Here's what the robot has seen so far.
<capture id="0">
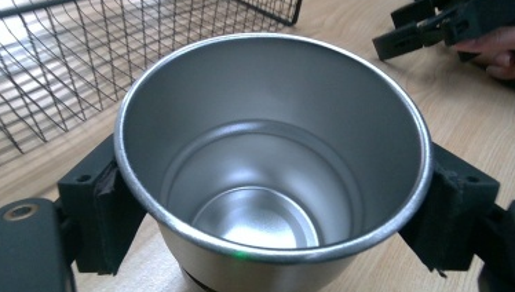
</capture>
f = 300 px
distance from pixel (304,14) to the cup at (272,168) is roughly 28.2 centimetres
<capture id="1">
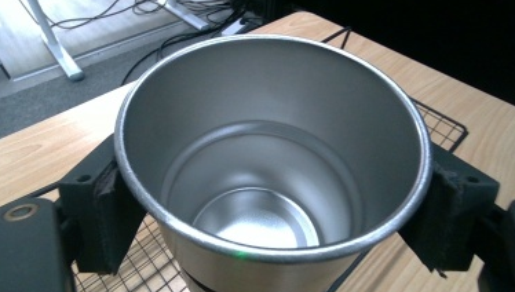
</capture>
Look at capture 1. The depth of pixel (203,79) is 10.4 centimetres.
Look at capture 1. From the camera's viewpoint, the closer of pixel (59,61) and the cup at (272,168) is the cup at (272,168).
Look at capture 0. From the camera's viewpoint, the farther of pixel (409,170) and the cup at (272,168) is the cup at (272,168).
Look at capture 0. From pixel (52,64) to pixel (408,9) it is 35.4 centimetres.
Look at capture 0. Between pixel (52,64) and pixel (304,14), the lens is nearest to pixel (52,64).
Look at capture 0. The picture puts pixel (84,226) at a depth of 7.0 centimetres.
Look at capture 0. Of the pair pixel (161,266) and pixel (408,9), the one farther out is pixel (408,9).
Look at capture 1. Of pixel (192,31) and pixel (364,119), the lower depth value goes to pixel (364,119).
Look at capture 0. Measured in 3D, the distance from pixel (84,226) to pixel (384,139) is 8.9 centimetres.
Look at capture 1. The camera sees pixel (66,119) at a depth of 36.3 centimetres.
